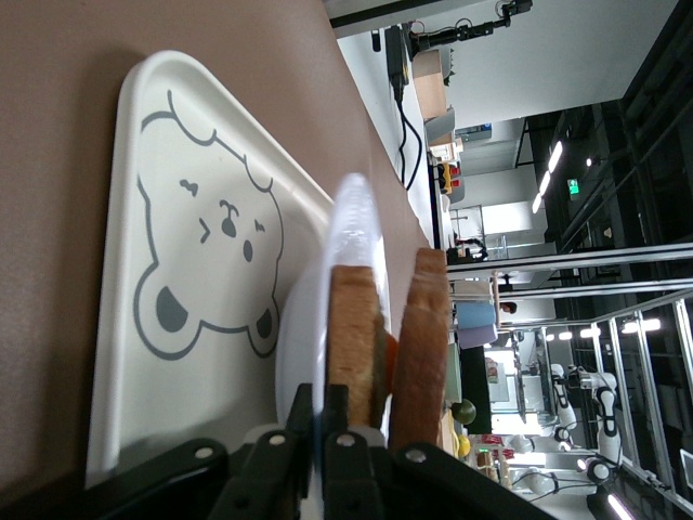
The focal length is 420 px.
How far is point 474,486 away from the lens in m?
0.10

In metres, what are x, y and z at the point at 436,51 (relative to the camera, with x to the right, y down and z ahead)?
(0.283, -0.695, 1.360)

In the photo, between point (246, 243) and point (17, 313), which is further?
point (246, 243)

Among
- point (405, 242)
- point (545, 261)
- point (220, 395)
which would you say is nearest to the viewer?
point (220, 395)

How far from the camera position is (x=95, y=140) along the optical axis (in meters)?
0.13

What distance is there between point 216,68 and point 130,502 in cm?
18.2

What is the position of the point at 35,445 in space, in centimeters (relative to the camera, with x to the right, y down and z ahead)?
(-7.6, 4.4, 10.1)

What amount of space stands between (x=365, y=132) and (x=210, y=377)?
0.41m

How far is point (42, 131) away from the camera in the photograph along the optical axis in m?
0.11

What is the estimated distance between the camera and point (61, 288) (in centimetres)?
11.1

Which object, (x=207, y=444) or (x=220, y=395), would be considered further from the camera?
(x=220, y=395)

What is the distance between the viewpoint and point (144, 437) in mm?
132

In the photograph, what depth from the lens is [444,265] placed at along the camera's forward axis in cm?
20.1

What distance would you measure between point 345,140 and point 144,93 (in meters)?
0.29

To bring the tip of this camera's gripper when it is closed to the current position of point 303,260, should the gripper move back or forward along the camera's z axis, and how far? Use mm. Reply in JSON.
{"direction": "forward", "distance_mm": 112}

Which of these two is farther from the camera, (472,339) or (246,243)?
(472,339)

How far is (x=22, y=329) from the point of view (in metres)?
0.10

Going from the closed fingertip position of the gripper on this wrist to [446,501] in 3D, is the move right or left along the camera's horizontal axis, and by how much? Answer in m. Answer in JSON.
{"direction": "right", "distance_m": 0.032}

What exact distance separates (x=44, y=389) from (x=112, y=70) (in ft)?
0.33

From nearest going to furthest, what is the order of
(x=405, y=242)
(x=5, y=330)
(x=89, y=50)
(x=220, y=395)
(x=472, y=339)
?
(x=5, y=330)
(x=89, y=50)
(x=220, y=395)
(x=405, y=242)
(x=472, y=339)

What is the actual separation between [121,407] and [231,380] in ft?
0.20

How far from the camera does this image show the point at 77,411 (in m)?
0.11

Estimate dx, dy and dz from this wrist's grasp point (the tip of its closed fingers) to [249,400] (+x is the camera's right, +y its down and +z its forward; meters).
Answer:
(-0.036, 0.000, 0.029)

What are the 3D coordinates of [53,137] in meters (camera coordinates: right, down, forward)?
(-0.081, -0.035, 0.114)

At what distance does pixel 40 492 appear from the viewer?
3.98 inches

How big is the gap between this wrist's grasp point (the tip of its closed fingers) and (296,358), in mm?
34

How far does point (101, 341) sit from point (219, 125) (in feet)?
0.37
